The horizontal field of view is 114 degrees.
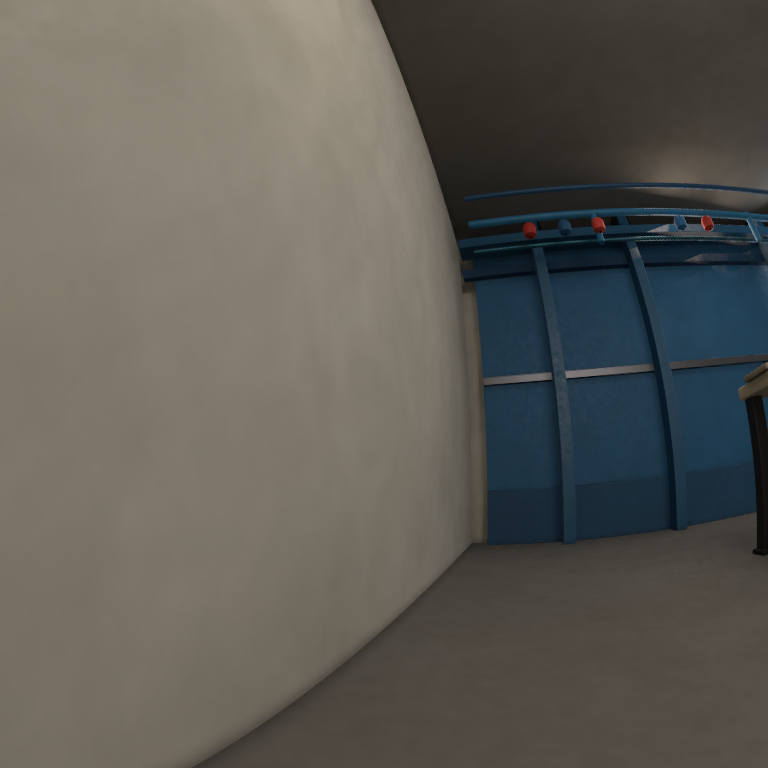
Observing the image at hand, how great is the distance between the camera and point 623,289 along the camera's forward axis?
10.153ft

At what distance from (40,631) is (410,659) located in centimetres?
77.1

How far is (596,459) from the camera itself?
110.31 inches

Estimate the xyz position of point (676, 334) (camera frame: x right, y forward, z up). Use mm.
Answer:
(2668, 2811, 451)

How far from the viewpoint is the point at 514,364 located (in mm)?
3261

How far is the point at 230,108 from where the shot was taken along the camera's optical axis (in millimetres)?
486

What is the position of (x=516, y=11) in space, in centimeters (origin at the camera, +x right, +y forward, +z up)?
(80.7, 147.5, 226.8)

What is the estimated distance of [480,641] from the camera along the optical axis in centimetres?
82.1

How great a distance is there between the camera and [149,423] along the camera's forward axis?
359 millimetres

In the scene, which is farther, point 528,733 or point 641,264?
point 641,264

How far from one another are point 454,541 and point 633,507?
1624mm

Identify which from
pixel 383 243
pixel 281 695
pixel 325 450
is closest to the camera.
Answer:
pixel 281 695

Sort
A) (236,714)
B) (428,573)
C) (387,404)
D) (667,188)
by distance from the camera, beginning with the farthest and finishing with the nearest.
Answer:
(667,188) → (428,573) → (387,404) → (236,714)

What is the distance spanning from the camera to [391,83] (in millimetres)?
1697

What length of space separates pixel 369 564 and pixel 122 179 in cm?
93.4

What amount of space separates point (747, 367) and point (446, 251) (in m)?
3.051

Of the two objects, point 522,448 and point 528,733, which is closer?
point 528,733

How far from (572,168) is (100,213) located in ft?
11.585

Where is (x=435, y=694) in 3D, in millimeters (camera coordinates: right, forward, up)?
(95, 552, -575)

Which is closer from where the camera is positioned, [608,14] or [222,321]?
[222,321]

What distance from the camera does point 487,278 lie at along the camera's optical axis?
139.64 inches

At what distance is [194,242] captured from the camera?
43.5 centimetres

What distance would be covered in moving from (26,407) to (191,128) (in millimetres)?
419
